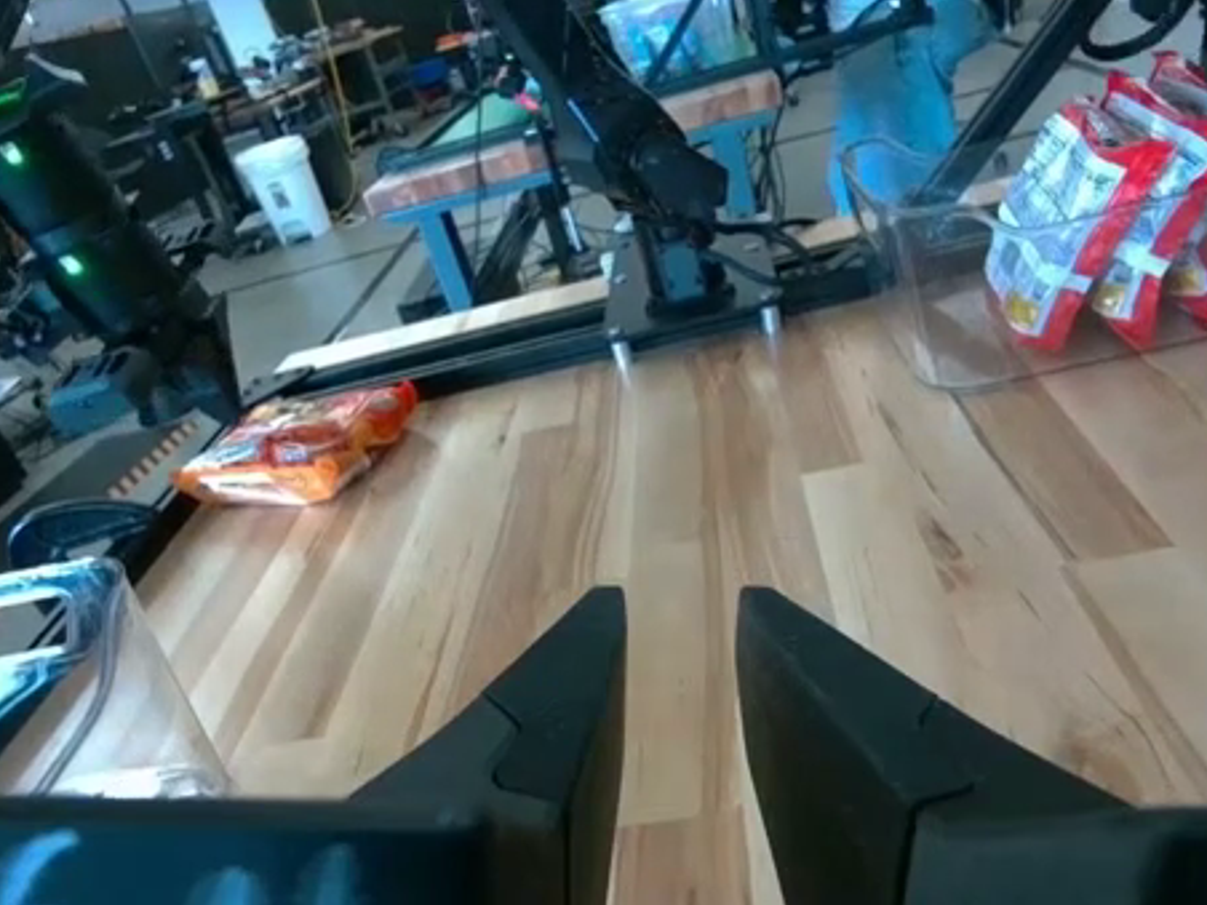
1. What is the true length of the packet @ (1096, 161), not its size in pixels? A rough figure will do.
11 centimetres
